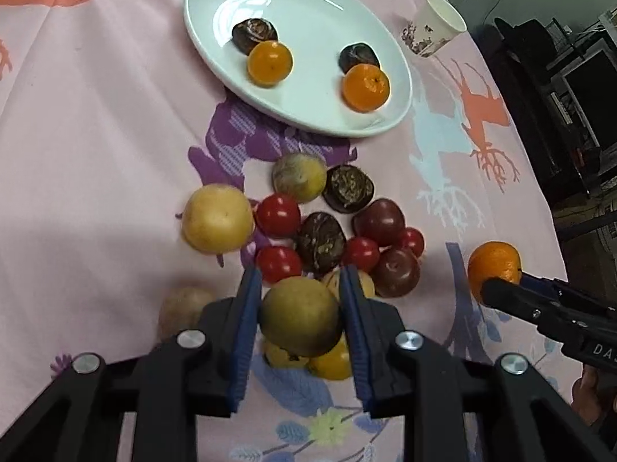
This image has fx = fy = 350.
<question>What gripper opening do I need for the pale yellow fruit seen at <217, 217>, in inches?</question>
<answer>1.8 in</answer>
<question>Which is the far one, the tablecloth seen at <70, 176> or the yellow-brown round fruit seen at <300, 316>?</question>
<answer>The tablecloth</answer>
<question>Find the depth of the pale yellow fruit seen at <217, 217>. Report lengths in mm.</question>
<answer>208 mm</answer>
